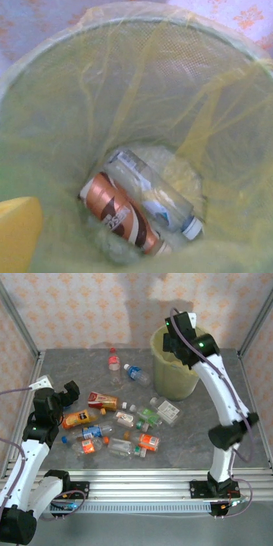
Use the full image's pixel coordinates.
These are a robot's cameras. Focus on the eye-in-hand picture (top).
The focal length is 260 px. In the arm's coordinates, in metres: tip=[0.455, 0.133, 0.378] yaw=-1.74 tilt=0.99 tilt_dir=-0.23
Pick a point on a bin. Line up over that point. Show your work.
Bin: pixel (255, 122)
Spot straight below the gripper: (149, 251)
Gap right in the picture ≈ 0.104 m
Gap up in the picture ≈ 0.113 m
Picture right, in the arm's axes = (cos(yaw), sin(yaw)) = (cos(-1.74), sin(-1.74)) = (-0.168, -0.986)
Picture up, in the arm's axes = (-sin(yaw), cos(yaw)) = (0.986, -0.168)
Move = gap right × picture right + gap up × picture up = 0.104 × (-0.168, -0.986) + 0.113 × (0.986, -0.168) = (0.094, -0.122) m
Target = tip + move = (0.455, 0.133) + (0.094, -0.122) = (0.549, 0.011) m
Distance to move = √(0.094² + (-0.122)²) = 0.154 m
Lined up before moving (within 0.02 m)? 0.154 ≥ 0.02, so no
